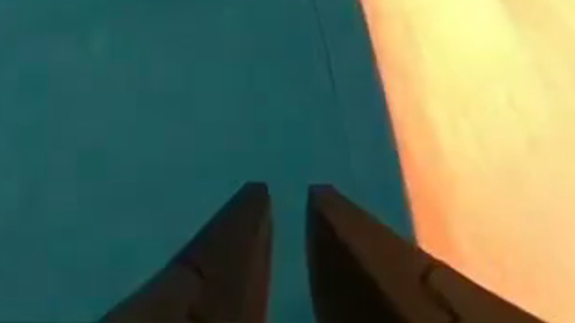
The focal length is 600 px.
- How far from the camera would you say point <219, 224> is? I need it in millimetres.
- 87 millimetres
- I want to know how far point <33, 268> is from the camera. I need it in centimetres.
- 16.1 centimetres
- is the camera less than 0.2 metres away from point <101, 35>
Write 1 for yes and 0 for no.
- 1
